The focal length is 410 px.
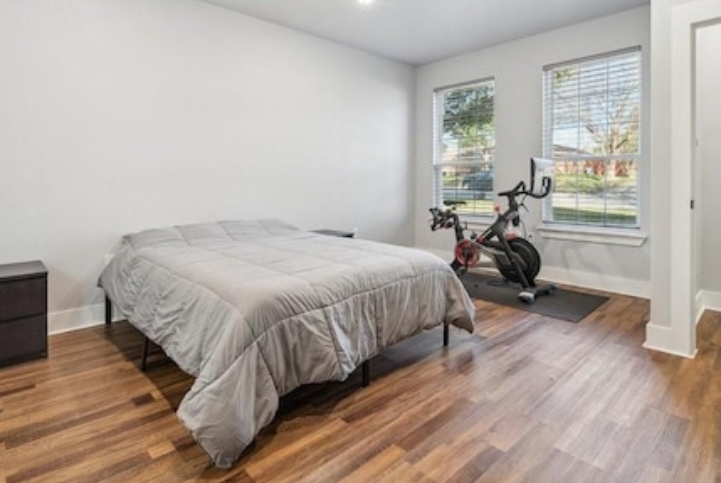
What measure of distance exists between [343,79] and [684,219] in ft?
12.2

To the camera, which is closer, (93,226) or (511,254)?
(93,226)

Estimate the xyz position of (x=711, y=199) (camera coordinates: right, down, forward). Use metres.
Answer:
(3.17, -0.40, 3.72)

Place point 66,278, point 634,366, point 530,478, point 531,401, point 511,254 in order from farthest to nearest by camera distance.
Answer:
point 511,254
point 66,278
point 634,366
point 531,401
point 530,478

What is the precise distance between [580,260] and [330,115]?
3296 millimetres

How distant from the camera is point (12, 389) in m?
2.36

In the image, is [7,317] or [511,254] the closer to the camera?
[7,317]

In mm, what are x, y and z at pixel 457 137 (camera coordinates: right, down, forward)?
(1361, -1481, 5660)

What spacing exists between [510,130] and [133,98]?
161 inches

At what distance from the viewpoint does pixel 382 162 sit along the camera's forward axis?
5584mm

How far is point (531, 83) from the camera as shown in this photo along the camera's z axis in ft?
15.5

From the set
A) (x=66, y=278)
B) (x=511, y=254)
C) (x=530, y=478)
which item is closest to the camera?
(x=530, y=478)

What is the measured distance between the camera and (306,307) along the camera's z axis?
205 centimetres

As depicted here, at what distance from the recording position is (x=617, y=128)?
4246 millimetres

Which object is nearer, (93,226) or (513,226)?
(93,226)

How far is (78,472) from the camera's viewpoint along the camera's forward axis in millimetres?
1725

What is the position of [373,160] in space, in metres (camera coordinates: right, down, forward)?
(0.18, -1.11, 5.46)

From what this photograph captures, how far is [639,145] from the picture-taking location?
4108 mm

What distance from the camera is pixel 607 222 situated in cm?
447

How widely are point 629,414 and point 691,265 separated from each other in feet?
4.11

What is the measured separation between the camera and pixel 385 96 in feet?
18.1

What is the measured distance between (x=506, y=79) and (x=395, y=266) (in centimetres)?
356

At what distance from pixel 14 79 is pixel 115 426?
8.35ft
